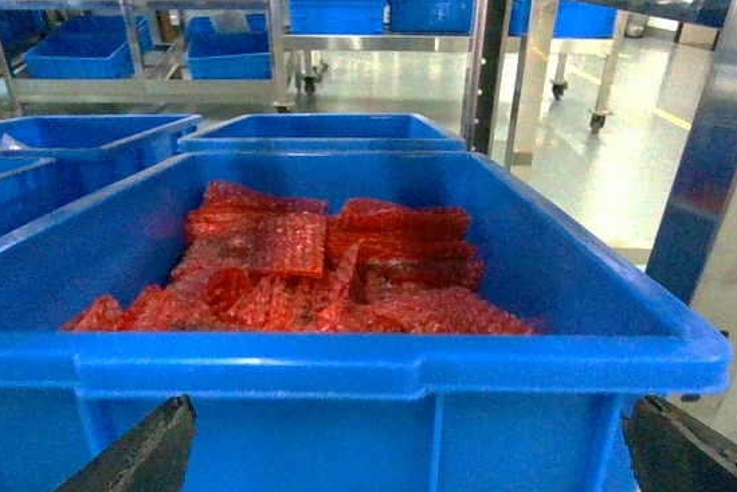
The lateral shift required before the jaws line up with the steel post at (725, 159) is 7 inches right.
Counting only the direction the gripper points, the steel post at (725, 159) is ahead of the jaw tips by 8 inches.
